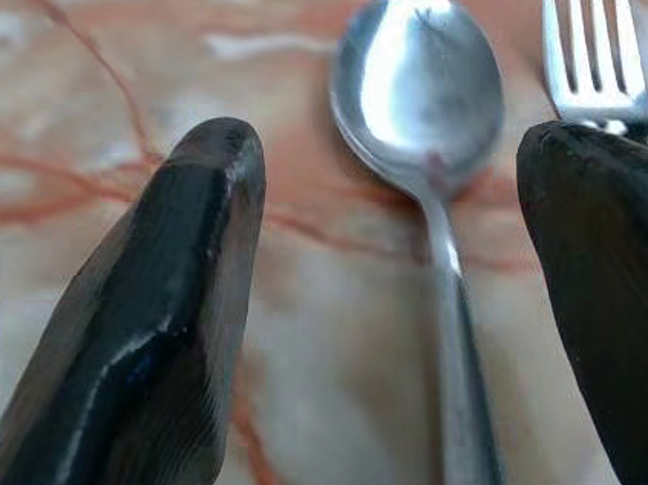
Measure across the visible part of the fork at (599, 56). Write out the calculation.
Actual size ≈ 2.4 cm
Edge pixels: (548, 69), (637, 47)
Size in the image = √((637 - 548)² + (69 - 47)²) = 92 px
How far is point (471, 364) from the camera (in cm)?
10.2
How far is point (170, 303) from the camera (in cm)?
5.8
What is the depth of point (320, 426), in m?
0.101
